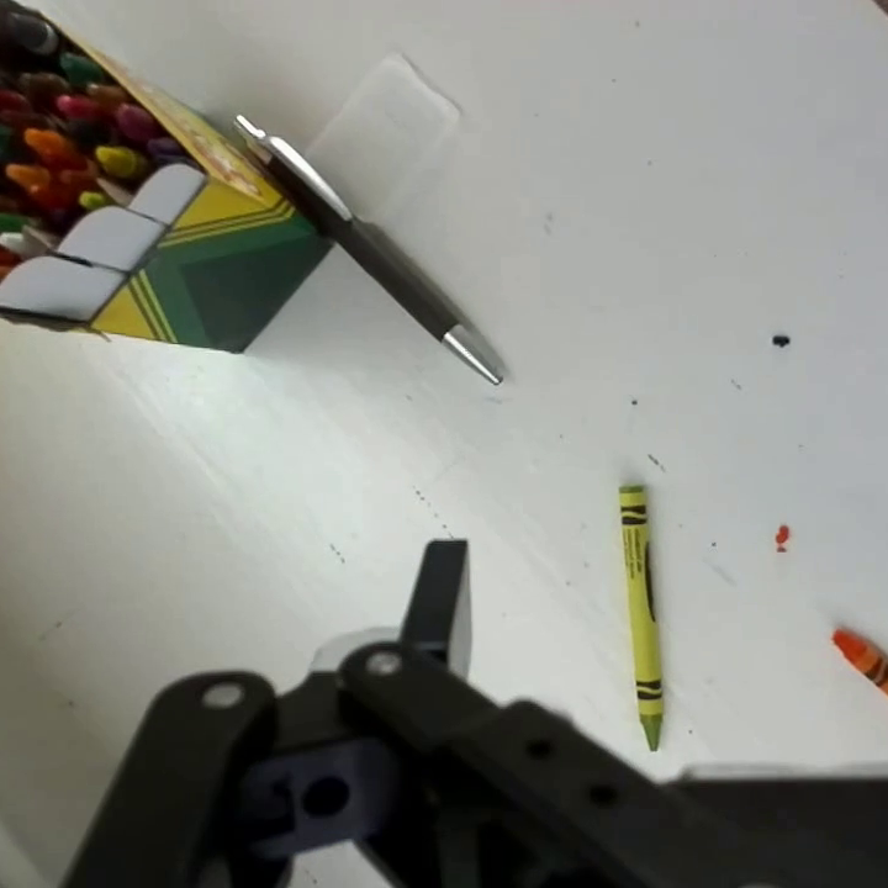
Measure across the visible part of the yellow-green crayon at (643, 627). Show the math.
Physical size: about 9.2 cm
Opposite edges: (632, 484), (653, 751)
Size in pixels = sqrt((653 - 632)^2 + (751 - 484)^2) = 268 px
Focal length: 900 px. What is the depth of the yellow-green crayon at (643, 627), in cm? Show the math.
Distance from the camera = focal length * physical size / size in pixels = 900 * 9.2 / 268 = 30.9 cm
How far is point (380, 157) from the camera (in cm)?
32.3
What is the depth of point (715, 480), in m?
0.308
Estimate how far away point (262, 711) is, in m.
0.105
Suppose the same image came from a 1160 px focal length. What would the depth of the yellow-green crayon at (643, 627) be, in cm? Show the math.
Distance from the camera = focal length * physical size / size in pixels = 1160 * 9.2 / 268 = 39.8 cm
